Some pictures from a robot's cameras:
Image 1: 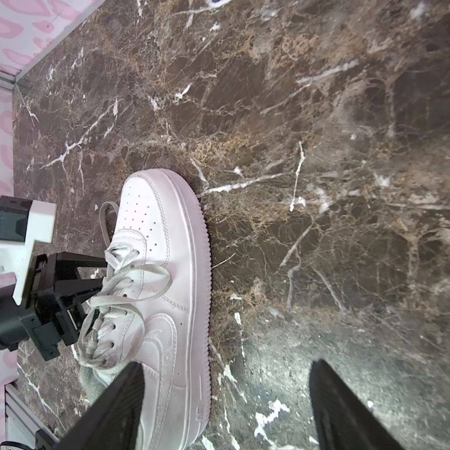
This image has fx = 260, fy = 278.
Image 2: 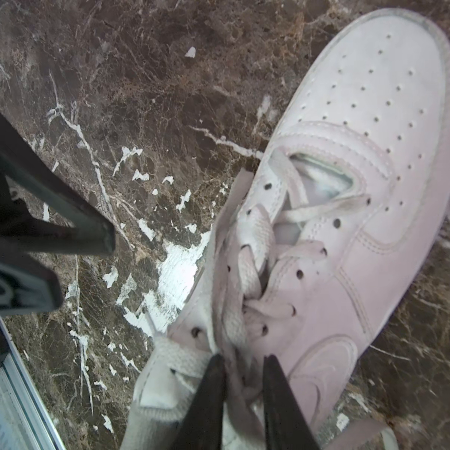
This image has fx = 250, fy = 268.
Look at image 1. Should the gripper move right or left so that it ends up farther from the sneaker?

right

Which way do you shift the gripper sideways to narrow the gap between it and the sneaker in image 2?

right

